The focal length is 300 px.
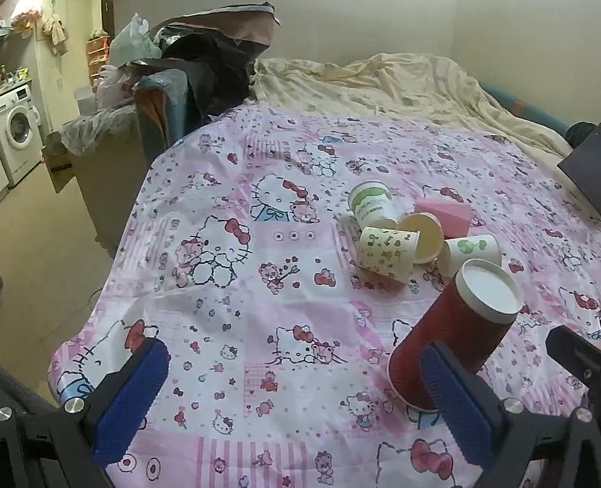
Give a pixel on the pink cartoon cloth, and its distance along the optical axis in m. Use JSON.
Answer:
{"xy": [243, 314], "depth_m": 0.307}

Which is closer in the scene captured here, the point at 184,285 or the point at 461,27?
the point at 184,285

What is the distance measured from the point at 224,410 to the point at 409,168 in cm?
62.1

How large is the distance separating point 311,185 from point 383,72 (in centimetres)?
117.8

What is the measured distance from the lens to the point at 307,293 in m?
0.351

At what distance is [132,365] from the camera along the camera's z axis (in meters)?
0.083

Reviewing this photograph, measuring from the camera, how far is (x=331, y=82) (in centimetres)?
135.8

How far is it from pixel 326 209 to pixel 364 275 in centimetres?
15.7

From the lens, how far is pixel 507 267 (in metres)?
0.408

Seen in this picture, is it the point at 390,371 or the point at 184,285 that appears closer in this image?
the point at 390,371

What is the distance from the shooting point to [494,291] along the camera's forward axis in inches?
7.17

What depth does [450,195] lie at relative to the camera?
0.561 meters

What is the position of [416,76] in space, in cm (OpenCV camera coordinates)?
(63.9, -92.6, 136.3)

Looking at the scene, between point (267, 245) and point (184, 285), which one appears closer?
point (184, 285)

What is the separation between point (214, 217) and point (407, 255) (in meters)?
0.275

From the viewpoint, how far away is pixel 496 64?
3.747 feet

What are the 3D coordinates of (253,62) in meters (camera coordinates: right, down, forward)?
(-0.247, -0.983, 1.384)

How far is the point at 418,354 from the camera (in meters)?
0.218
